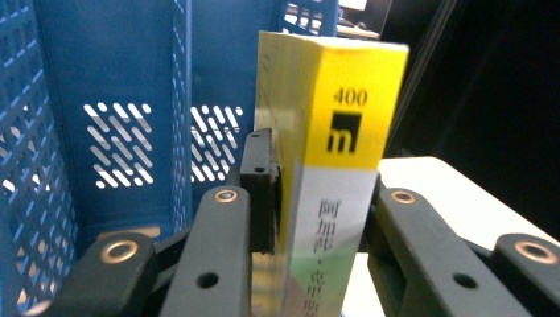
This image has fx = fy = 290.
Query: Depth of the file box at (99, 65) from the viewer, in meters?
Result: About 0.213 m
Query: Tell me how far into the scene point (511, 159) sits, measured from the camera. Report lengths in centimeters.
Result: About 120.1 cm
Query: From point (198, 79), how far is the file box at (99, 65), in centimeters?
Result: About 7.3 cm
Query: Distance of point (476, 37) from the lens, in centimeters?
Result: About 124.4 cm
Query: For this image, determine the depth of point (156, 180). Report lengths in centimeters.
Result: About 28.4 cm
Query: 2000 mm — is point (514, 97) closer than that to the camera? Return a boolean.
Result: True
